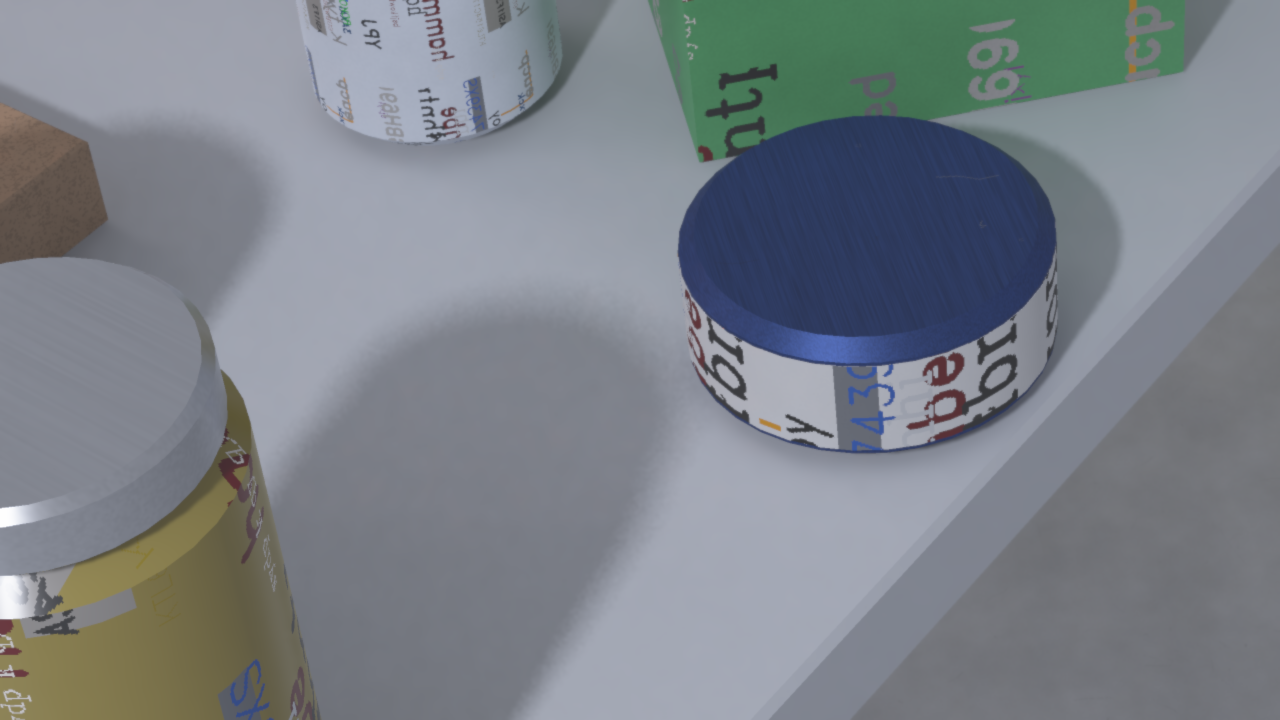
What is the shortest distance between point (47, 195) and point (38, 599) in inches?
10.95

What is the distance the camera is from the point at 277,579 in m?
0.57

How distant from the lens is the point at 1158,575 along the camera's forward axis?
1663mm

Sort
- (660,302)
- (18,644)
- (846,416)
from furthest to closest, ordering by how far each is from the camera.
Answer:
(660,302)
(846,416)
(18,644)

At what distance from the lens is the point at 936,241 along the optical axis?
72.0 cm

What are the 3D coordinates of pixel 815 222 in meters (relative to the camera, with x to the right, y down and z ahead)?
(0.039, -0.031, 0.728)

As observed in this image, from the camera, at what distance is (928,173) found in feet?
2.42

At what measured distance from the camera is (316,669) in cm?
68.9

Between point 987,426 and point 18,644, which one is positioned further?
point 987,426

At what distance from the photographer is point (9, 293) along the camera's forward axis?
21.78 inches

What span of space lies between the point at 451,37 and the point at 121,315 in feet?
0.85

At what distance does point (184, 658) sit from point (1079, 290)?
0.29 meters

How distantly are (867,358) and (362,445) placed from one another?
0.12 m

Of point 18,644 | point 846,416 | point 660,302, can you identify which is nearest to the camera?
point 18,644

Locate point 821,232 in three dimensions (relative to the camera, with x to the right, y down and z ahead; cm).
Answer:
(4.1, -2.8, 72.6)

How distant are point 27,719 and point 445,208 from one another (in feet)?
0.93

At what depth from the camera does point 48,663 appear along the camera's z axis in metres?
0.53

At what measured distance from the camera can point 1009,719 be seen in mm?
1601

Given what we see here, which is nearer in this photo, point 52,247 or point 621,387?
point 621,387

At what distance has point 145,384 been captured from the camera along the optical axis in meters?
0.53

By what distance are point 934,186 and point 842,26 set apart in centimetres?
6.7

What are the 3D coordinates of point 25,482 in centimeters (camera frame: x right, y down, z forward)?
(-9.8, 2.0, 51.8)
